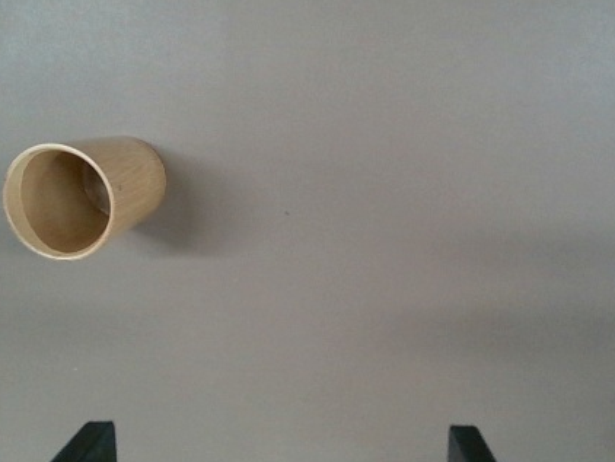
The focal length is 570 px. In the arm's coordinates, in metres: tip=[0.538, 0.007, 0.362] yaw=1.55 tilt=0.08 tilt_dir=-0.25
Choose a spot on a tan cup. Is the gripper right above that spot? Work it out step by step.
Tan cup: pixel (80, 196)
Spot straight below the gripper: (316, 222)
Error right in the image ≈ -0.206 m
Error up in the image ≈ 0.030 m
Image right, in the arm's axes = (cos(yaw), sin(yaw)) = (cos(1.55), sin(1.55)) = (0.021, 1.000)
Image up, in the arm's axes = (-sin(yaw), cos(yaw)) = (-1.000, 0.021)
Move = error right × image right + error up × image up = -0.206 × (0.021, 1.000) + 0.030 × (-1.000, 0.021) = (-0.034, -0.205) m
Target = tip + move = (0.538, 0.007) + (-0.034, -0.205) = (0.504, -0.198) m
Distance to move = √((-0.034)² + (-0.205)²) = 0.208 m
Lined up (within 0.02 m)? 0.208 ≥ 0.02, so no
